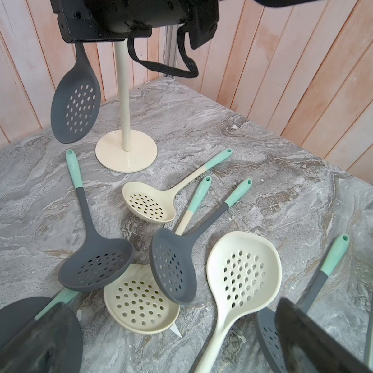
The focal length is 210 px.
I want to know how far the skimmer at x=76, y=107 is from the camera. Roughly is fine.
Approximately 277 millimetres
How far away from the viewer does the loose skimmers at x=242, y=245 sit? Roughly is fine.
Approximately 334 millimetres
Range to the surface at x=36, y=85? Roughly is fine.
Approximately 447 millimetres
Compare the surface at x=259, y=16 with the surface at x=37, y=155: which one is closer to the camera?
The surface at x=37, y=155
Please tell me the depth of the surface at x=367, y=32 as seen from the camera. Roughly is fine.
Approximately 473 millimetres
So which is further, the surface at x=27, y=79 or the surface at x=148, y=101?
The surface at x=148, y=101
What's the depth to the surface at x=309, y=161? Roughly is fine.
Approximately 563 millimetres
